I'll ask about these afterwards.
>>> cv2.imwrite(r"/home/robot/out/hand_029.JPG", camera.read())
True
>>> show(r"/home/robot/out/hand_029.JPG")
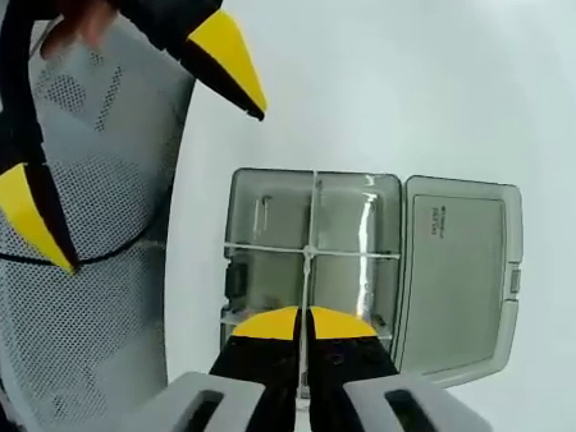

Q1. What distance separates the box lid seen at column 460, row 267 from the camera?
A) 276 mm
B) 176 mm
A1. B

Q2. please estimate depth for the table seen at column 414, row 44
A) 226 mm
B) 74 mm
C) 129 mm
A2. A

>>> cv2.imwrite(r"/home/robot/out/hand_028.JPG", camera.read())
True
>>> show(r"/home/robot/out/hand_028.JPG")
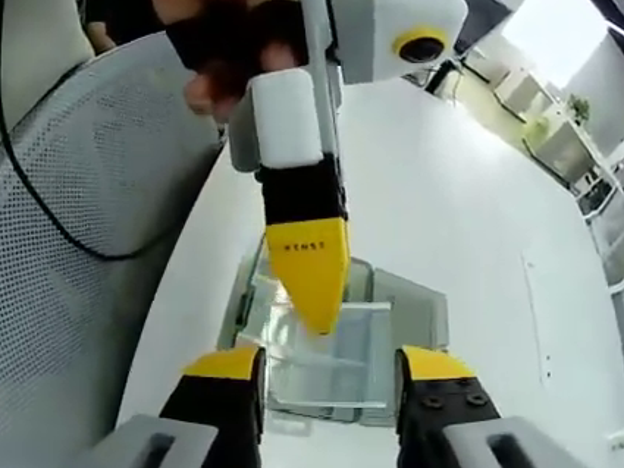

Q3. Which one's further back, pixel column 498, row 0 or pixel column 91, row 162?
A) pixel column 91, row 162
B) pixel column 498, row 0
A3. B

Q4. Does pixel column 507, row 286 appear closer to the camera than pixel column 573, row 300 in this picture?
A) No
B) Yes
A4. B

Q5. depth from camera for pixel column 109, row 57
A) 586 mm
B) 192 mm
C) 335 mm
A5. B

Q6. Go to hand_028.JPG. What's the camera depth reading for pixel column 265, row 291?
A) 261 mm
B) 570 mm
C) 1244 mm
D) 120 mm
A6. A

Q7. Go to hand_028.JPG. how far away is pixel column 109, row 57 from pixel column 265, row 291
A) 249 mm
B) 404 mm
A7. A

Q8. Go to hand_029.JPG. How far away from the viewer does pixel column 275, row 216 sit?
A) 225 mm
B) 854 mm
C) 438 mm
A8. A

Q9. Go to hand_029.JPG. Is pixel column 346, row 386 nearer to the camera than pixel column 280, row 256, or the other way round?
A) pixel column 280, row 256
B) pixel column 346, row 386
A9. B

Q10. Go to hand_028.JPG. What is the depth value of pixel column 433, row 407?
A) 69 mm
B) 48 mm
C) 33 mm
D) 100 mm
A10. A

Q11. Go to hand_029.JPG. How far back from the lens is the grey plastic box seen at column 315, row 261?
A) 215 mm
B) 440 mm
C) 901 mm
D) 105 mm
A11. A

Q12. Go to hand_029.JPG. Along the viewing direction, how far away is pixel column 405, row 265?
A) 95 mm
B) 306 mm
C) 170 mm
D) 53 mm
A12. C

